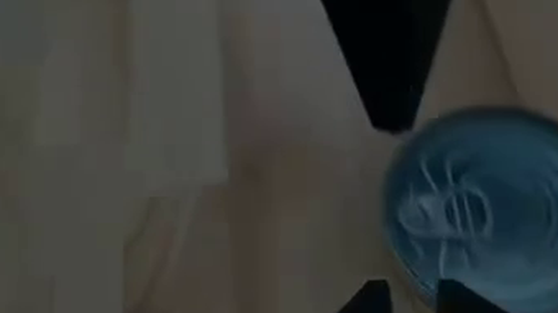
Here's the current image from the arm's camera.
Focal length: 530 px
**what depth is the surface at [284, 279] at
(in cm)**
Close to 21.2 cm.

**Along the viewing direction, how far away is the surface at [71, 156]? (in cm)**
Looks like 26.2 cm.

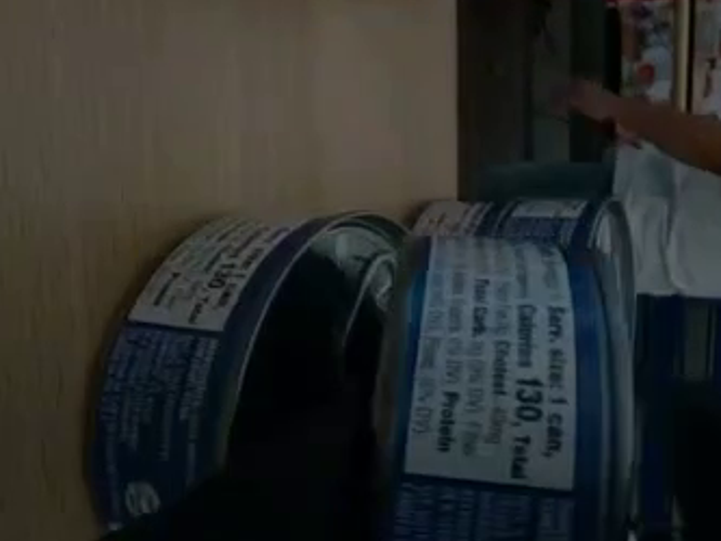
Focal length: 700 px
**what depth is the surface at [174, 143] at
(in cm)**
Close to 14.5 cm.

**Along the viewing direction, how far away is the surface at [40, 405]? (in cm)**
Looks like 12.3 cm.

